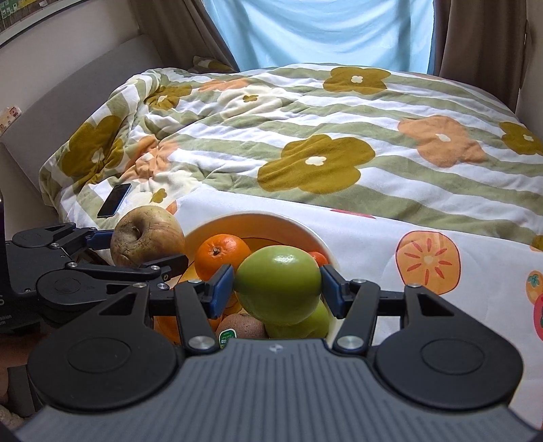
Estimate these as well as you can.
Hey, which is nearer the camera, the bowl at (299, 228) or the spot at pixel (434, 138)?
bowl at (299, 228)

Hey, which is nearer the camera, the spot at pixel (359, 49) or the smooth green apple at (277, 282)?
smooth green apple at (277, 282)

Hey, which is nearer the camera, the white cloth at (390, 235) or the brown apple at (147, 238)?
brown apple

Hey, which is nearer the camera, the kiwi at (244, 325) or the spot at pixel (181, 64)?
kiwi at (244, 325)

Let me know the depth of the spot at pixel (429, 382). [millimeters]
37

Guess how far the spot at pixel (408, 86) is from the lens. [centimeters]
81.1

